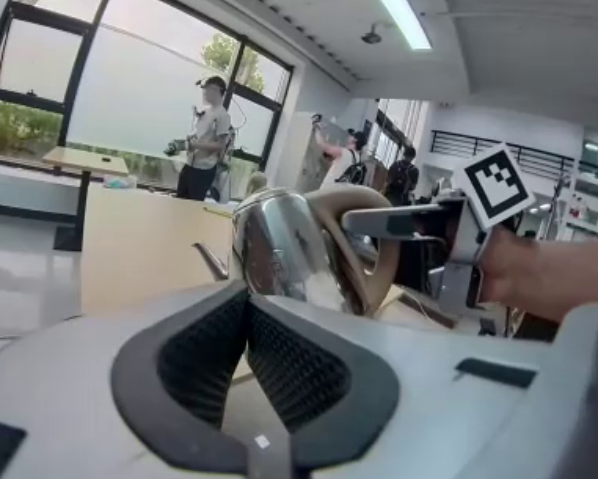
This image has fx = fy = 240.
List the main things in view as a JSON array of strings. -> ["kettle", "gripper", "black and white marker", "people", "windows", "table", "ceiling light", "railing"]
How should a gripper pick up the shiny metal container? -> Hold it firmly by its handle and keep it upright so that nothing spills.
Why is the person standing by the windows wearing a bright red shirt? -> The shirt is not red; it's a pale colour.
Estimate, in the real 3D scene, the distance from pixel (151, 159) to the kettle at (284, 245). -> 2.63 m
Camera-to-kettle at (284, 245) range? -> 0.22 m
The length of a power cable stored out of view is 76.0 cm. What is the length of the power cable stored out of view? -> The power cable is 76.0 cm long.
Please report the distance between the lens and pixel (165, 187). -> 2.42 m
